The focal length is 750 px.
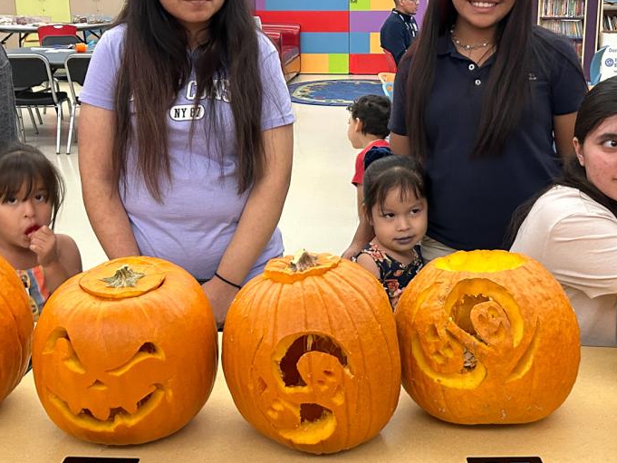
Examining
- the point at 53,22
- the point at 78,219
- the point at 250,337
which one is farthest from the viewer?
the point at 53,22

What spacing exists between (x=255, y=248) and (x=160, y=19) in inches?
20.7

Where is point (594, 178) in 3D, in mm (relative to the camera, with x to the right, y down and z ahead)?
(544, -100, 1393)

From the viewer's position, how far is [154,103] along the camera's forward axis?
5.19ft

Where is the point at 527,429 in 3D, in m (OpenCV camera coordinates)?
(0.32, 0.29, 1.10)

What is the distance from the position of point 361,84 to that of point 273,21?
199 centimetres

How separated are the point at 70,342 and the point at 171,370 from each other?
0.15 m

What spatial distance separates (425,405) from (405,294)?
0.55 feet

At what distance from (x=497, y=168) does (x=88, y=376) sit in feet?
3.73

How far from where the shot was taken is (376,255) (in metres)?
2.19

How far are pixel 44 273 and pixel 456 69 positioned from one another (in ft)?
3.93

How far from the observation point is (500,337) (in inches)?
41.5

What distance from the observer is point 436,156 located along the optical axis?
1.88 m

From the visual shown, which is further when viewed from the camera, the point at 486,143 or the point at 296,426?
the point at 486,143

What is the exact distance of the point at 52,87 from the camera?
659cm

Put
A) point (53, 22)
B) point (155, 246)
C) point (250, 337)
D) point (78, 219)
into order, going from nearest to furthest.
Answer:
point (250, 337) < point (155, 246) < point (78, 219) < point (53, 22)

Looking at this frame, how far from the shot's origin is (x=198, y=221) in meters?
1.67

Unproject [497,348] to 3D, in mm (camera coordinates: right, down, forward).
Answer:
(267, 164, 1050)

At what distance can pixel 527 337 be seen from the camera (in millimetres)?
1048

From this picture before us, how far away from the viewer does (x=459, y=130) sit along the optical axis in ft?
5.98

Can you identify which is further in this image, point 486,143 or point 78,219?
point 78,219

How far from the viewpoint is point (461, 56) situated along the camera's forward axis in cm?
182
